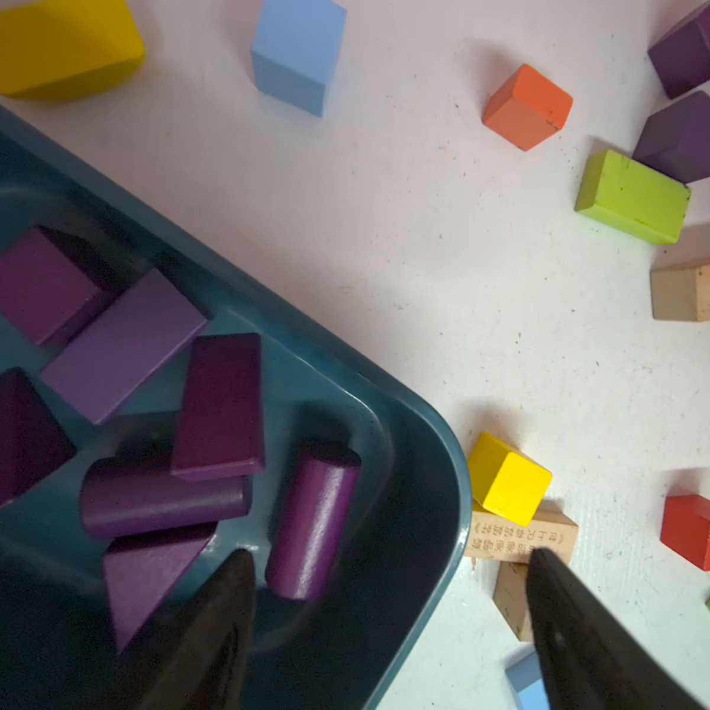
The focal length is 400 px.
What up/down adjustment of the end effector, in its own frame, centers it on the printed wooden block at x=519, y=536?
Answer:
Shift 9.7 centimetres down.
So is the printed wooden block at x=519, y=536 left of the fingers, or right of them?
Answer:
My answer: right.
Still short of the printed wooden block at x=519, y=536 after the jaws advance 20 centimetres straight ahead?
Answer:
no
